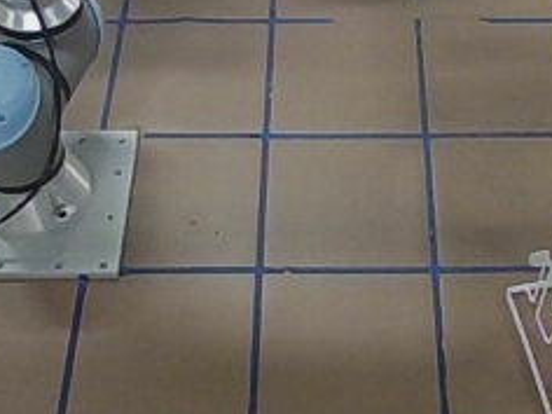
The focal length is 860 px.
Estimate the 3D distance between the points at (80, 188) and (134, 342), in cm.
23.6
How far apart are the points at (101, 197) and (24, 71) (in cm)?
22.6
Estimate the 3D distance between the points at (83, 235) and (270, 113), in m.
0.341
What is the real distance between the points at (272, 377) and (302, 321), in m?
0.091
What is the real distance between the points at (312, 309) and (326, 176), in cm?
22.4
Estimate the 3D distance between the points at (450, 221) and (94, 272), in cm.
49.7
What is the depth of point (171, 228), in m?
1.219
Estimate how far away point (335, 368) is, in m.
1.111
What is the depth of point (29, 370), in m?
1.113
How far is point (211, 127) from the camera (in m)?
1.308
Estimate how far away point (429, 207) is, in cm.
123.2
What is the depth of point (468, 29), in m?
1.406
